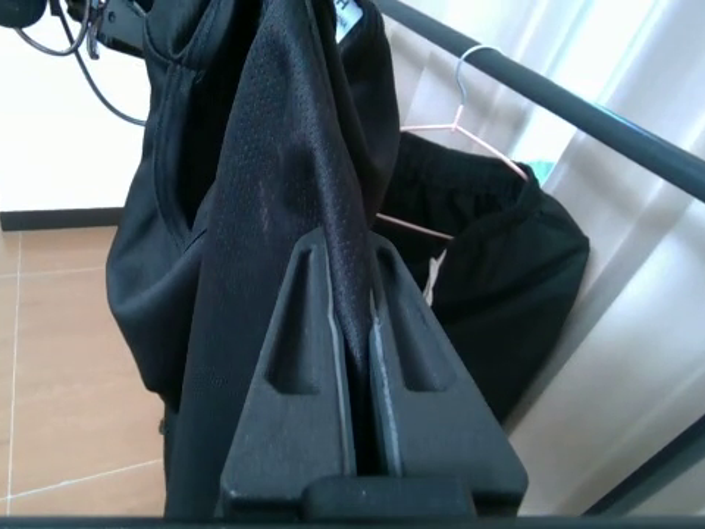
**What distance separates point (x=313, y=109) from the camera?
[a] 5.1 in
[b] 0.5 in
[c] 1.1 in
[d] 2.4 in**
[a]

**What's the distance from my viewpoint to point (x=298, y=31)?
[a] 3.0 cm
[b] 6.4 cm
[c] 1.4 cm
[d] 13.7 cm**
[d]

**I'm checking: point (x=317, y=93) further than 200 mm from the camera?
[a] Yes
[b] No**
[b]

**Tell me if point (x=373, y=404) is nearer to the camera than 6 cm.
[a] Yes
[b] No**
[b]

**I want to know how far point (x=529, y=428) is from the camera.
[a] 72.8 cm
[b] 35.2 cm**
[a]

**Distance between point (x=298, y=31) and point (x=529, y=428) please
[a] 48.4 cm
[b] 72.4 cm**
[b]

